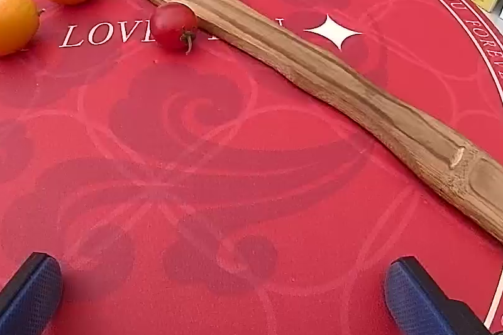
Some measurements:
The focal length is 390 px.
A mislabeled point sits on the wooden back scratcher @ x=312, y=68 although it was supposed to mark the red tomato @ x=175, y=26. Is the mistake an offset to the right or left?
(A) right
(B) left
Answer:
(A)
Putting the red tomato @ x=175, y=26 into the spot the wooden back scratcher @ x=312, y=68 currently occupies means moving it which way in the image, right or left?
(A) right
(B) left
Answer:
(A)
